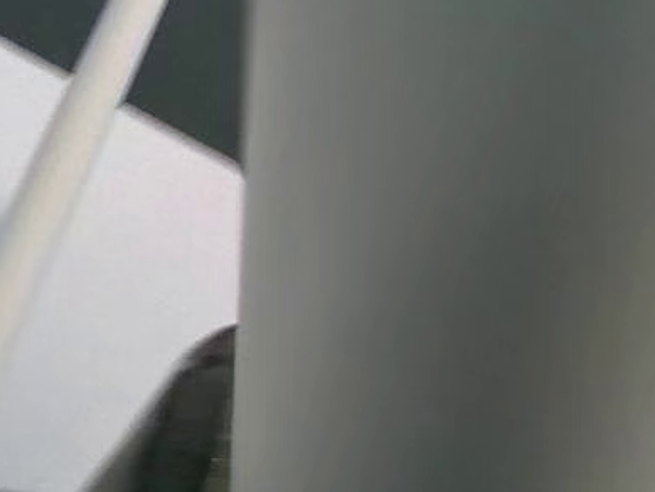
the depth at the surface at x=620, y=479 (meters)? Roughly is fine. I'd say 0.06 meters.
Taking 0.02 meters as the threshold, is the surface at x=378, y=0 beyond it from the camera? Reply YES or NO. YES
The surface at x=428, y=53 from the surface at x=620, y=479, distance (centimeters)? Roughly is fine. Approximately 4 centimeters.
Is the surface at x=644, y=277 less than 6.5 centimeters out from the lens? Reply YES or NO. YES
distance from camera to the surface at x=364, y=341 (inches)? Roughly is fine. Looks like 2 inches.
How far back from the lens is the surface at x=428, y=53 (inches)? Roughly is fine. Roughly 2 inches.
